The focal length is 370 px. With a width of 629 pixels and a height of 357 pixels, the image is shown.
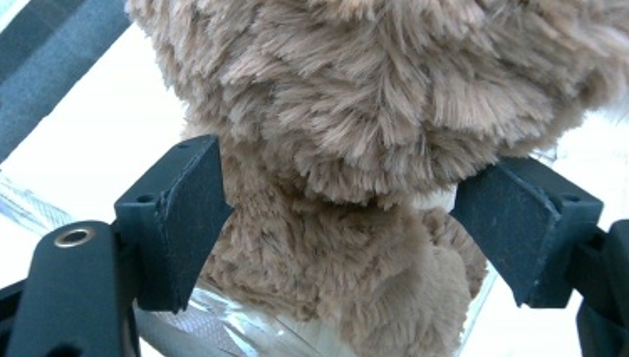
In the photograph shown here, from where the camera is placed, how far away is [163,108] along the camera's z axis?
360 millimetres

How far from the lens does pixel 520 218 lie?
83 millimetres

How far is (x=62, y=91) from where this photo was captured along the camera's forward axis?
4.311 ft

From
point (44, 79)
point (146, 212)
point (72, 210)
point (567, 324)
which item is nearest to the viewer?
point (146, 212)

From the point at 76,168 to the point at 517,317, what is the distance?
387mm

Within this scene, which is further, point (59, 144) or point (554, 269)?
point (59, 144)

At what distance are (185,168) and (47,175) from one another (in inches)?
13.47

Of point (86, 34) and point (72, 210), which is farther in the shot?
point (86, 34)

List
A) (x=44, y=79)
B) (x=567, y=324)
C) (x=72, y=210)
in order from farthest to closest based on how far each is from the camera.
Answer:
(x=44, y=79), (x=72, y=210), (x=567, y=324)

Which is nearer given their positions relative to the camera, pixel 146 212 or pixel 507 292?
pixel 146 212

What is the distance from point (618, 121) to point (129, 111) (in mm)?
435

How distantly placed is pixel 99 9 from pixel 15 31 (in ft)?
1.19

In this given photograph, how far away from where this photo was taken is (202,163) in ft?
0.30

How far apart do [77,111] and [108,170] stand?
89 millimetres

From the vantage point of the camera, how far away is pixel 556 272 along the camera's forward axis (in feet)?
0.25

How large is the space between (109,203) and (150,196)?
287 millimetres

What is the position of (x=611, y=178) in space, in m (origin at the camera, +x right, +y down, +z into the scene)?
(0.223, 0.000, 0.268)

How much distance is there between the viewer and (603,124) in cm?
28.5

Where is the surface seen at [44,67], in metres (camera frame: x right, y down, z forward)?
(-1.024, -0.420, 1.379)

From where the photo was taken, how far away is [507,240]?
88 millimetres

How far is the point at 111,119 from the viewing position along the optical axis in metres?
0.36

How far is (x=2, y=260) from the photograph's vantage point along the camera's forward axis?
1.035ft

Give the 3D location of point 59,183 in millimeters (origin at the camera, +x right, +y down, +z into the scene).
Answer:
(-237, 5, 339)
